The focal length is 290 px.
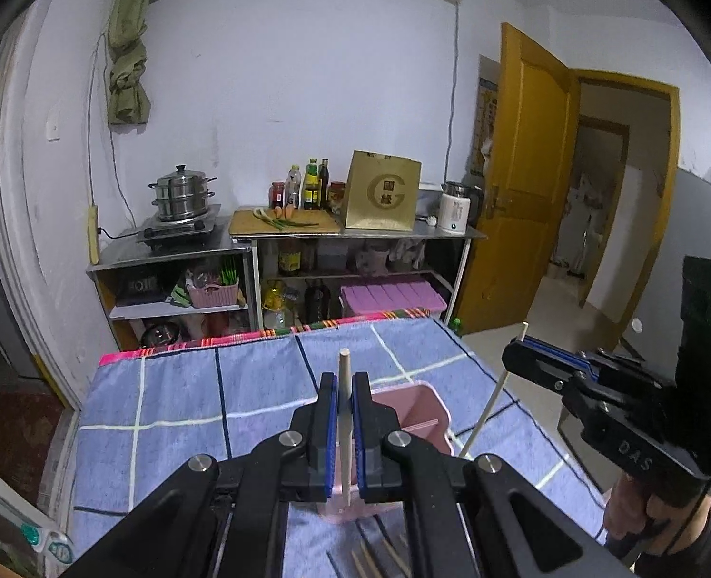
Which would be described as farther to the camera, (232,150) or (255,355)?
(232,150)

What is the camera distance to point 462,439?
39.6 cm

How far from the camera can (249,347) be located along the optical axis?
52.5 centimetres

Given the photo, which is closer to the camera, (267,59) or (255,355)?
(255,355)

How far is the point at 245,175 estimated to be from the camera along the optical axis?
1.343 metres

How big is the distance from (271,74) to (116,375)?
4.689 ft

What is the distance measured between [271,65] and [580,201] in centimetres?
371.8

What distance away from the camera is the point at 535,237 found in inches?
64.41

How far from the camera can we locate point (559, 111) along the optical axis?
1206mm

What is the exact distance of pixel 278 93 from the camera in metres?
1.185

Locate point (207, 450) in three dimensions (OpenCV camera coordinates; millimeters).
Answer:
(-213, 229, 334)

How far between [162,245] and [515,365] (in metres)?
1.216

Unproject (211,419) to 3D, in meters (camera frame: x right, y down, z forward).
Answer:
(-0.224, 0.201, 0.383)

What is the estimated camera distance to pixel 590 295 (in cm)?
237.9

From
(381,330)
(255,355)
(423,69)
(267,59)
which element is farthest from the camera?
(423,69)

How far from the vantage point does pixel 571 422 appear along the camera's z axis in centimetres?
104.6

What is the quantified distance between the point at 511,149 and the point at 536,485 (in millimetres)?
1516

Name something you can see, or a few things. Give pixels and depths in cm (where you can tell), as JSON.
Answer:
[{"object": "steamer pot", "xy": [183, 196], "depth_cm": 100.4}, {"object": "blue checked cloth", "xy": [183, 401], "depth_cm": 39.9}, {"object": "yellow door", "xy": [526, 187], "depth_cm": 141.4}, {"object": "pale wooden chopstick", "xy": [345, 430]}, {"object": "pink divided utensil holder", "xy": [421, 415], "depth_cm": 32.2}]
